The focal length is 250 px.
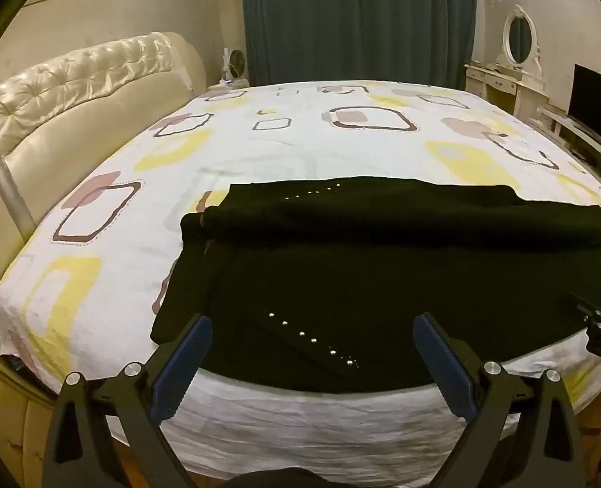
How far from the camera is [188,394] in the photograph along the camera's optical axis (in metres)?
0.18

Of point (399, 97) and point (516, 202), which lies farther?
point (399, 97)

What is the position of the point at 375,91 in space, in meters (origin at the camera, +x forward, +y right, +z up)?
(0.996, 0.349, 0.726)

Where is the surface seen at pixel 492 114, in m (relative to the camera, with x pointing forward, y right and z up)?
(0.807, 0.901, 0.625)

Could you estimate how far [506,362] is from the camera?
0.504 ft

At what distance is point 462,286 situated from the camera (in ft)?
0.71

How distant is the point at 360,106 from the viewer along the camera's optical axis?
2.493 ft

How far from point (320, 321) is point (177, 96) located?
1.50 m

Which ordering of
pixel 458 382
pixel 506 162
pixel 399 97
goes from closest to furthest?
pixel 458 382 → pixel 506 162 → pixel 399 97

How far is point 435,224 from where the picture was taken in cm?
25.7

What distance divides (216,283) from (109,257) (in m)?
0.23

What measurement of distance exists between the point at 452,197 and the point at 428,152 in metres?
0.20

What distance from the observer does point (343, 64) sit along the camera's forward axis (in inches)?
90.47

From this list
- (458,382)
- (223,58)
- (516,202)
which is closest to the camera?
(458,382)

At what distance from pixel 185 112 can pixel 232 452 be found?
1292 millimetres

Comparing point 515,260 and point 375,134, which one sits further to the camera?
point 375,134

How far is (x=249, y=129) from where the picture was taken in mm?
654

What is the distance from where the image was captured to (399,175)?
39.4 centimetres

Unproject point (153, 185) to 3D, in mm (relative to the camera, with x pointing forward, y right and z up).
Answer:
(471, -322, 128)

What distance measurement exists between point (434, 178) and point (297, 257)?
296 millimetres

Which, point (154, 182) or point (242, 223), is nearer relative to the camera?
point (242, 223)

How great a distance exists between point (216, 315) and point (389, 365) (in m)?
0.16

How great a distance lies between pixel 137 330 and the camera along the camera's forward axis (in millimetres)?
223
